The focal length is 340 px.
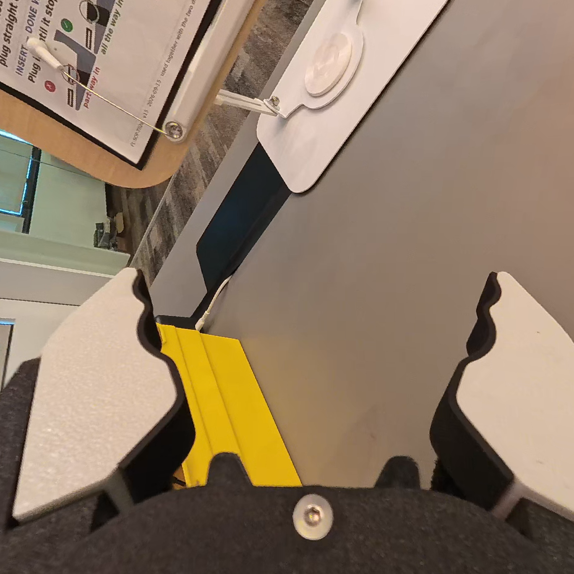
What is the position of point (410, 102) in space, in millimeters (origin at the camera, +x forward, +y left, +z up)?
(259, -101, 148)

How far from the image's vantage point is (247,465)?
10.30 inches

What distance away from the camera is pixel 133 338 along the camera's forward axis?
9.0cm

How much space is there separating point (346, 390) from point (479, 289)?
0.417 ft

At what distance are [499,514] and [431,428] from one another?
20 millimetres

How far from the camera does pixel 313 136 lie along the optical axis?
341mm

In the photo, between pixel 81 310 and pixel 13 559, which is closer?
pixel 13 559

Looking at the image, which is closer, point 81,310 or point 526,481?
point 526,481

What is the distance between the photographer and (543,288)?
17.2 centimetres

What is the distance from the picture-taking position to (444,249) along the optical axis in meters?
0.220

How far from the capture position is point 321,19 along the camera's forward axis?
35.9cm

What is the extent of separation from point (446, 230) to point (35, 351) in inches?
131.51

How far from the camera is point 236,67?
2.265 m

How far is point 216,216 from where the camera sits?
1.605 ft

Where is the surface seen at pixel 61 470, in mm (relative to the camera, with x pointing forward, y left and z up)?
(63, 38, -31)

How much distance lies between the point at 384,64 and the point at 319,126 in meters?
0.081

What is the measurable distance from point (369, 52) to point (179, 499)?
0.359 meters

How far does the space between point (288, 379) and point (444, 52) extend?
29.9cm

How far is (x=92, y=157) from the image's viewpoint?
0.897 ft

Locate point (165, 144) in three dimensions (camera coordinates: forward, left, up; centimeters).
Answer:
(26.5, 9.0, 10.8)
